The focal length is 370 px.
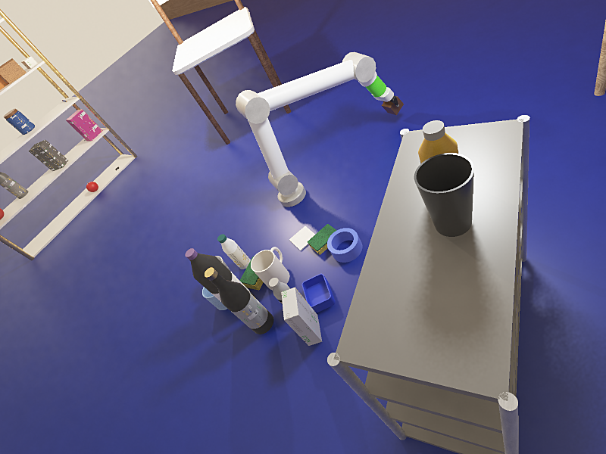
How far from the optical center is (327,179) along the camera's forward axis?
4.916 feet

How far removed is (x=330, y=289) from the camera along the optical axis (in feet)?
3.748

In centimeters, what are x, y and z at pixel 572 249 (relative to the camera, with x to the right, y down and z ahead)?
(67.9, 5.6, 92.8)

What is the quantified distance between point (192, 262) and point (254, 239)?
0.420m

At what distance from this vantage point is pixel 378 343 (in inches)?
19.92

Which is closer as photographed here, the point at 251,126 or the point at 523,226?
the point at 523,226

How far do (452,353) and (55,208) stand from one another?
275.1cm

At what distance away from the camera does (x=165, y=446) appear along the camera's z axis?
3.402 ft

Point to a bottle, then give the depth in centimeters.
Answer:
[234, 252], 129.9 centimeters

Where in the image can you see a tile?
(301, 237)

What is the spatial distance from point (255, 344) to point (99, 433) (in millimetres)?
573

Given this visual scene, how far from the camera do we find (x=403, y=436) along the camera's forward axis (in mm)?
800

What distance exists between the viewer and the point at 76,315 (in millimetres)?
1605

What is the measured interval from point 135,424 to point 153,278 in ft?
1.918

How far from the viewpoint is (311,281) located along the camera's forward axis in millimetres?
1166

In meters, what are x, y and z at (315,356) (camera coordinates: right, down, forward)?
(0.035, 0.361, 1.027)

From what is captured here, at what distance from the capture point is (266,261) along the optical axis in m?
1.251

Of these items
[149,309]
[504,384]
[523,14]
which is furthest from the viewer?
[523,14]

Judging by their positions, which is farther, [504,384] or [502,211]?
[502,211]

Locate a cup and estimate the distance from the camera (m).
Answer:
(450, 203), 0.499 m
